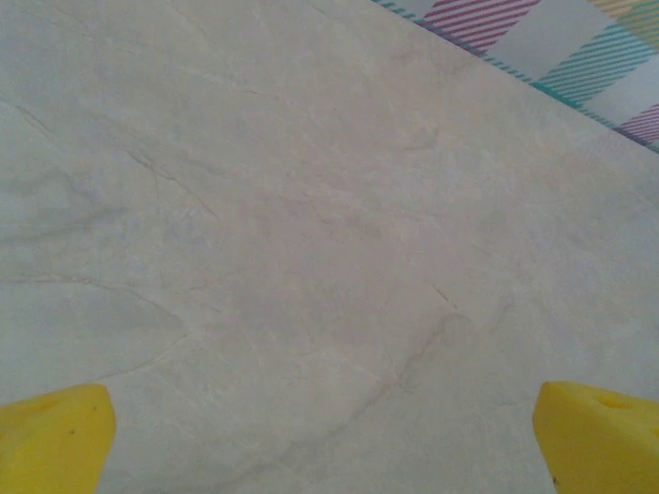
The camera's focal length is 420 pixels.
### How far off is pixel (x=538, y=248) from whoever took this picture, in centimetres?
Roughly 34.4 centimetres from the viewpoint.

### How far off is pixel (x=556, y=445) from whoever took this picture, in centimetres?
Roughly 8.7 centimetres from the viewpoint.

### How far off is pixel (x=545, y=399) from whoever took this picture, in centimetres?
Roughly 9.0 centimetres from the viewpoint.

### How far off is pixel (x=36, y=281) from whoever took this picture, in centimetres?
Roughly 15.8 centimetres from the viewpoint.

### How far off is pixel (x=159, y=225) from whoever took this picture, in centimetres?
Roughly 19.0 centimetres from the viewpoint.

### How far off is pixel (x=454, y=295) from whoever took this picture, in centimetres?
Roughly 27.4 centimetres from the viewpoint.

